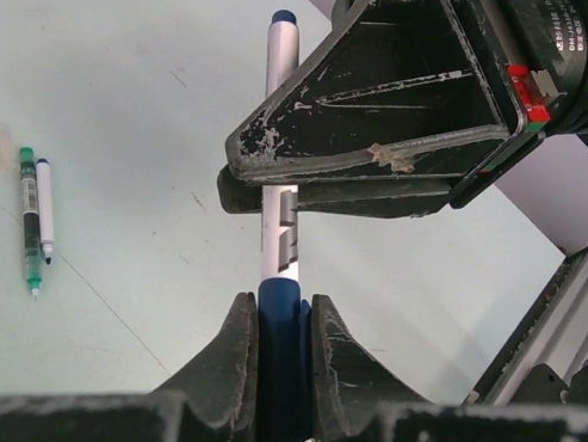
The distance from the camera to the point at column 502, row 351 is 46 centimeters.
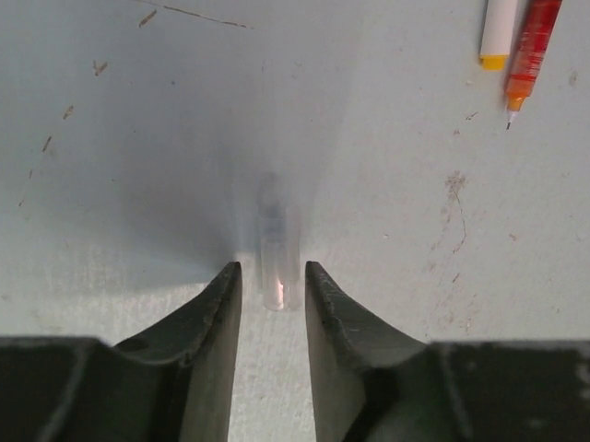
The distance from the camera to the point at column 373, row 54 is 14 centimeters.
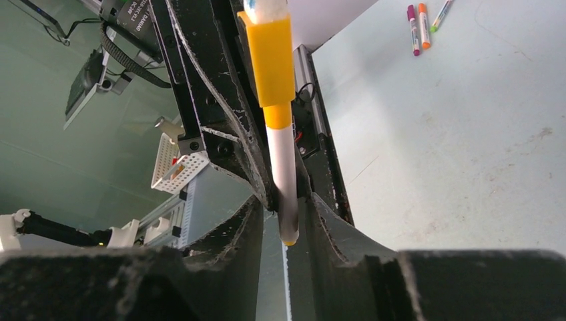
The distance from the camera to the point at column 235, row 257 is 7 centimeters.
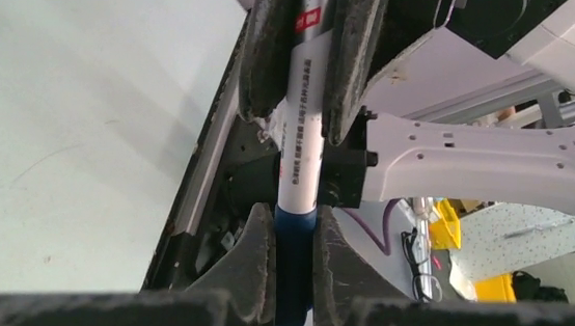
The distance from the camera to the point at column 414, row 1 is 14 centimeters.
